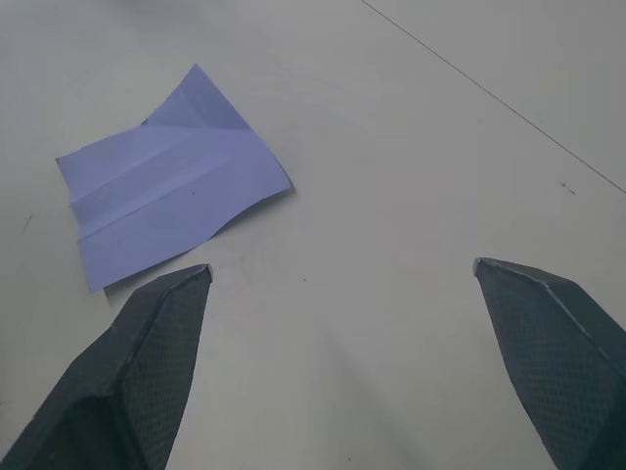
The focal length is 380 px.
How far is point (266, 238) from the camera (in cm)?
23.6
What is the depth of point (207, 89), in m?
0.31
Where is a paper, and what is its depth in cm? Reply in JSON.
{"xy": [157, 186], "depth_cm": 26.8}
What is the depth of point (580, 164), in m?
0.23
